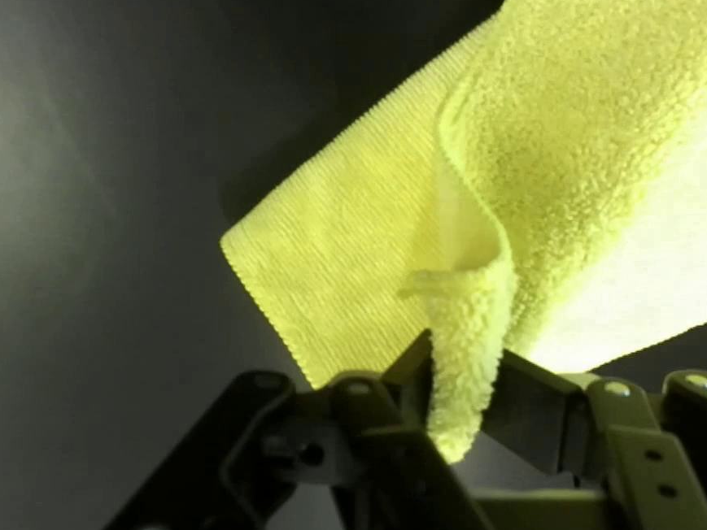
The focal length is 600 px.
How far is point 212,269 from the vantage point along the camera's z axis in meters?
0.25

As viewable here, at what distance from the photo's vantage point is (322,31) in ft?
0.65

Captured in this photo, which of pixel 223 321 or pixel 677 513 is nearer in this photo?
pixel 677 513

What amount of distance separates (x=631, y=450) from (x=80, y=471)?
0.956ft

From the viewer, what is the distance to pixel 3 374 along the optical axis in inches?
10.78

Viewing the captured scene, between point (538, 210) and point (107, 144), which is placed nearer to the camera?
point (538, 210)

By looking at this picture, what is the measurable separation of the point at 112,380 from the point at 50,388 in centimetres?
3.1

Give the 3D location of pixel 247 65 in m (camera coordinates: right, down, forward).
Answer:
(-0.036, -0.068, 0.205)

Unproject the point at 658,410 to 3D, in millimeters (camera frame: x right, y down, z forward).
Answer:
(62, 30, 123)

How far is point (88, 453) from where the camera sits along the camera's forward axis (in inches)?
11.85

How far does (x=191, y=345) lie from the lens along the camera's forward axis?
267 mm

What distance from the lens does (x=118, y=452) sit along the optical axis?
300mm

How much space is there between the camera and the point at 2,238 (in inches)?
9.37

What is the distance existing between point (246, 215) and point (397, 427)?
0.14 m

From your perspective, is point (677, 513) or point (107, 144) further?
point (107, 144)

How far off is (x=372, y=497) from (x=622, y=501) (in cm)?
3.7

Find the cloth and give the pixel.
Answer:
(344, 282)

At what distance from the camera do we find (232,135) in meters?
0.22
